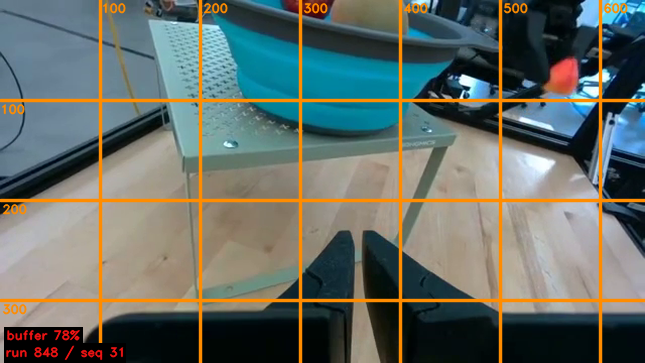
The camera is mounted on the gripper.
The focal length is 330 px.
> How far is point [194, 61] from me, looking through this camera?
320 millimeters.
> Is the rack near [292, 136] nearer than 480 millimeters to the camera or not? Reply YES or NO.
YES.
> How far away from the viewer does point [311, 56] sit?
181 millimeters.
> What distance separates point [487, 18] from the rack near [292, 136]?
284 millimeters.
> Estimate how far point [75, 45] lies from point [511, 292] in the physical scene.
3848 millimeters.
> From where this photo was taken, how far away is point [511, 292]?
353 millimeters.
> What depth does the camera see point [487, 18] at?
361 millimeters.
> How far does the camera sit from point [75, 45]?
2944 millimeters.
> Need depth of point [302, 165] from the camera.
479 millimeters.
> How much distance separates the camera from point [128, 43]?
3231 millimeters.
